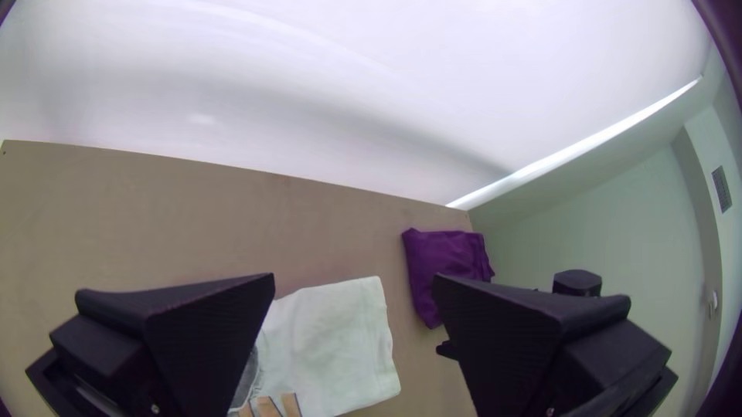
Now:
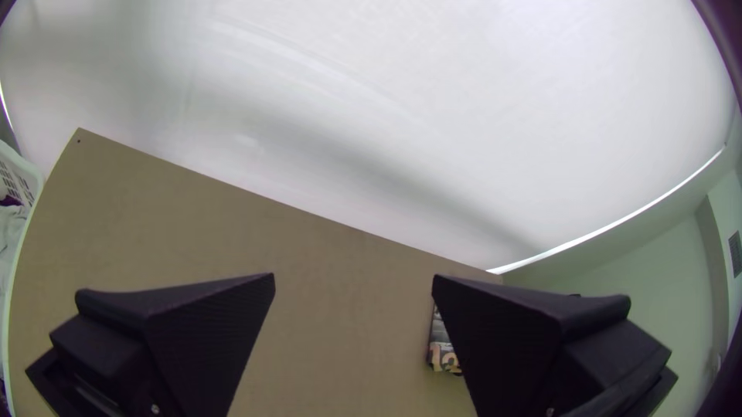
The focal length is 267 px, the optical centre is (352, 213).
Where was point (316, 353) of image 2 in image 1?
hidden
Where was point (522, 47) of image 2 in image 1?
out of view
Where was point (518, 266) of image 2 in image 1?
[485, 200]
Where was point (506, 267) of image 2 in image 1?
[473, 202]
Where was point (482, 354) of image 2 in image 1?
on the gripper
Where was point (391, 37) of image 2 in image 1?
out of view
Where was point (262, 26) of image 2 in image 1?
out of view
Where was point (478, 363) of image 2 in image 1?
on the gripper
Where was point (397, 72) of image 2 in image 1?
out of view
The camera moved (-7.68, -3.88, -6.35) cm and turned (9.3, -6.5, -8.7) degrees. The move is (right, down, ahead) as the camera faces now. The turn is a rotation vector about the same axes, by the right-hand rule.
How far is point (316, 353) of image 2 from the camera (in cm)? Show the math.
In image 1: hidden, so can't triangulate
Estimated depth ≈ 38.0 cm
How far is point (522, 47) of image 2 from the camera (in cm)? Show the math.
In image 1: out of view, so can't triangulate
Estimated depth ≈ 24.1 cm
